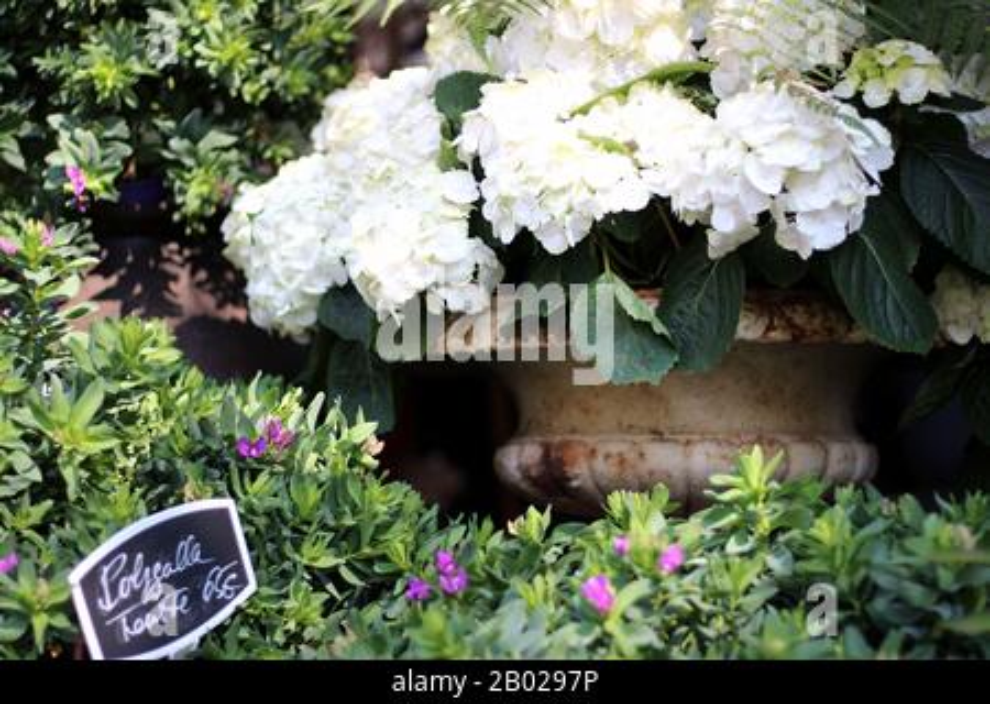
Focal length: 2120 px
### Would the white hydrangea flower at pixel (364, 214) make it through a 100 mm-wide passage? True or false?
false

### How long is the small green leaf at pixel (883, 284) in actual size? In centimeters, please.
approximately 10.7 cm

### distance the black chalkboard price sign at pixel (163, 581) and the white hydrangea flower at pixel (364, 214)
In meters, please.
approximately 0.445 m

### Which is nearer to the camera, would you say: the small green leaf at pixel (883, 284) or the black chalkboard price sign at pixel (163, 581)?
the black chalkboard price sign

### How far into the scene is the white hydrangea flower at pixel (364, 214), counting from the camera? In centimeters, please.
approximately 167.1 cm

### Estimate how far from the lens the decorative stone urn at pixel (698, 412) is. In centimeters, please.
approximately 166.3 cm

